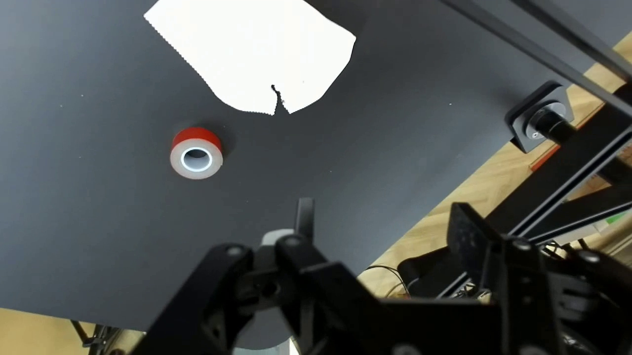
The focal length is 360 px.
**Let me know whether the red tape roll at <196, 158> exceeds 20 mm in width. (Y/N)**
Y

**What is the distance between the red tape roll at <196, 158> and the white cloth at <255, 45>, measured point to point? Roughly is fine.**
About 135 mm

